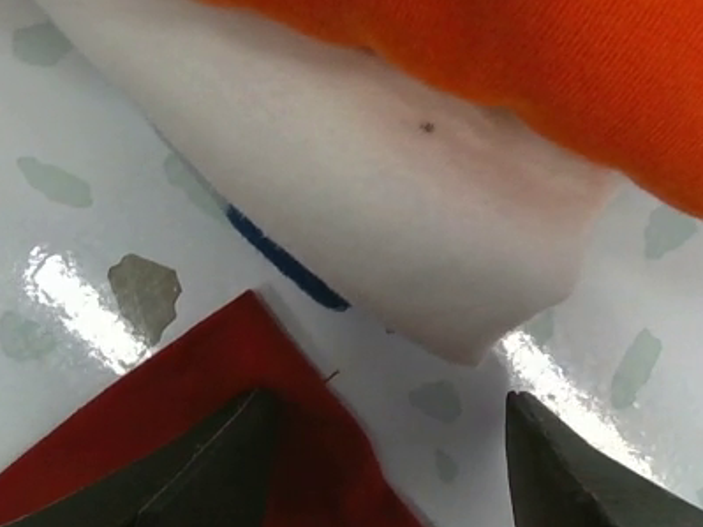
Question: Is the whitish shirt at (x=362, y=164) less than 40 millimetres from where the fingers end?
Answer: no

